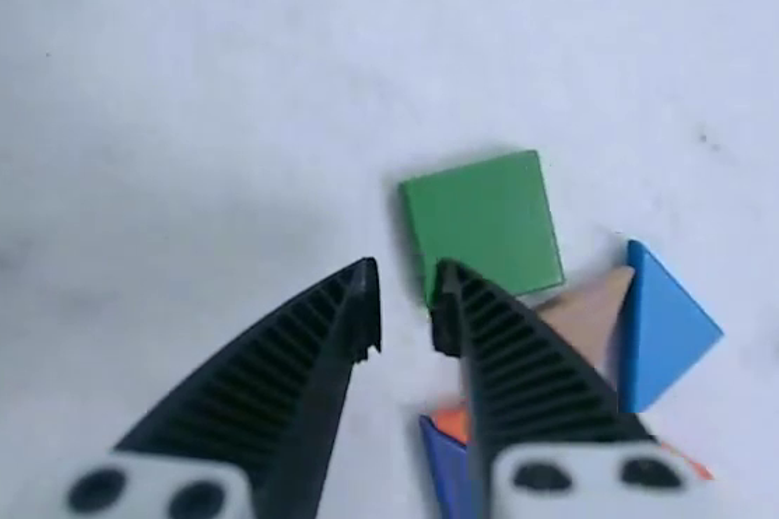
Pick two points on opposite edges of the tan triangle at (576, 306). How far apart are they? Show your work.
Physical size ≈ 1.7 cm
Edge pixels: (554, 299), (615, 318)
Apparent size = √((615 - 554)² + (318 - 299)²) = 64 px
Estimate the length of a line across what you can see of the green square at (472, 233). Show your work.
Physical size ≈ 3.6 cm
Edge pixels: (418, 245), (550, 216)
Apparent size = √((550 - 418)² + (245 - 216)²) = 135 px
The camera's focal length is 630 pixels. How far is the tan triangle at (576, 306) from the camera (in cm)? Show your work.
Distance = focal length · physical size / apparent size = 630 · 1.7 / 64 = 16.7 cm
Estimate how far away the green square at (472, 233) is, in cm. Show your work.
Distance = focal length · physical size / apparent size = 630 · 3.6 / 135 = 16.8 cm
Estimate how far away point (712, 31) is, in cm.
17.8
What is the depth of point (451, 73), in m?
0.173
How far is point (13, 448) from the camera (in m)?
0.168
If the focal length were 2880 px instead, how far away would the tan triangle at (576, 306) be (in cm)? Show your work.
Distance = focal length · physical size / apparent size = 2880 · 1.7 / 64 = 76.5 cm
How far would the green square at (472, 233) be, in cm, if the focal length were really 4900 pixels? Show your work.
Distance = focal length · physical size / apparent size = 4900 · 3.6 / 135 = 130.7 cm
